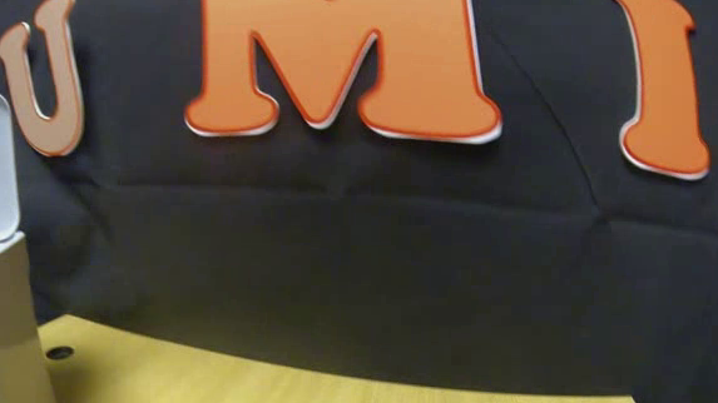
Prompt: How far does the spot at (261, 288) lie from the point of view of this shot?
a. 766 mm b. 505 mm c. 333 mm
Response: b.

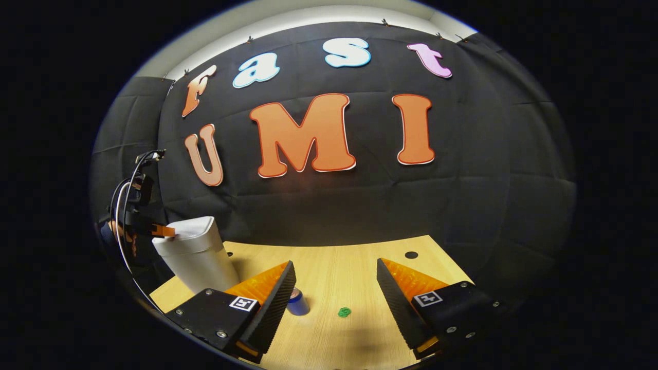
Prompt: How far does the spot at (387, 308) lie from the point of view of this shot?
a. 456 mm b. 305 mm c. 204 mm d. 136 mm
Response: b.

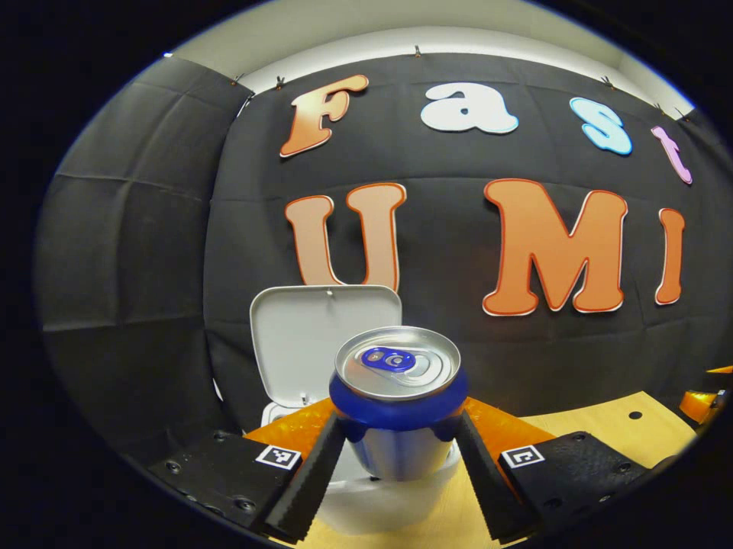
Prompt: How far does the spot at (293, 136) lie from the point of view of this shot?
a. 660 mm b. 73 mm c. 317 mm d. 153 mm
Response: a.

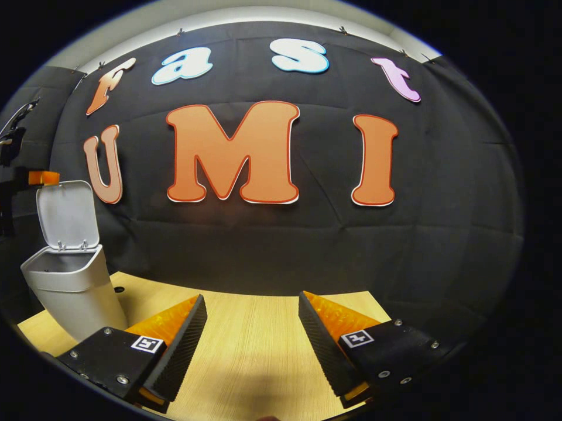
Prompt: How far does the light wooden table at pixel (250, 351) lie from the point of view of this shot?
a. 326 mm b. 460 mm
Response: a.

